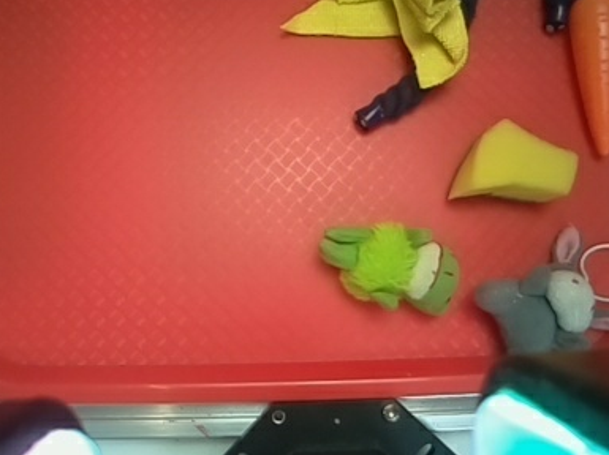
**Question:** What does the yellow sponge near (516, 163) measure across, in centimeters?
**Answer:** I'd estimate 4.2 cm.

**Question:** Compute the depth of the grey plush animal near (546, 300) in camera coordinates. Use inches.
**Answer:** That's 10.8 in.

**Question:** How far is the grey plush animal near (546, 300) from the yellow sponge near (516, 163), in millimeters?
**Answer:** About 76 mm, straight-line.

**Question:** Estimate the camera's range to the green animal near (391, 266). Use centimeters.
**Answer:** It's roughly 27.1 cm from the lens.

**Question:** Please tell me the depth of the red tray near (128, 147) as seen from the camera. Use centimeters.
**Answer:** Maybe 30.0 cm.

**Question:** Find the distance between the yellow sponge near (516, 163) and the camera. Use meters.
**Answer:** It's about 0.281 m away.

